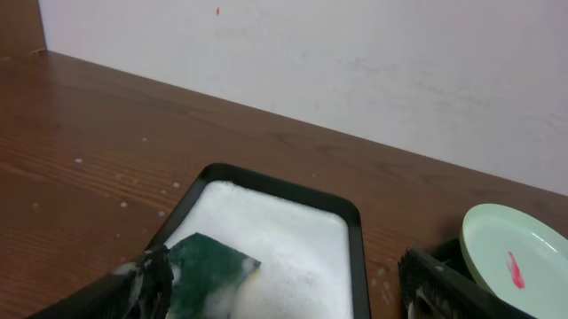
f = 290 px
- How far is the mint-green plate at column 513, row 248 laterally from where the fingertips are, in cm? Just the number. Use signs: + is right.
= 30.0
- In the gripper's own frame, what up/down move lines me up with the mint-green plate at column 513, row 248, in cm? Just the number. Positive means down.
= 19.9
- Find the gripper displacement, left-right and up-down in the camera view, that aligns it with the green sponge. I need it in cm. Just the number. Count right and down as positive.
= -6.1, 11.2
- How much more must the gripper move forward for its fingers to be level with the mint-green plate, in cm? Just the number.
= 21.7
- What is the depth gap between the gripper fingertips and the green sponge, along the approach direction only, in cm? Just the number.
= 10.1
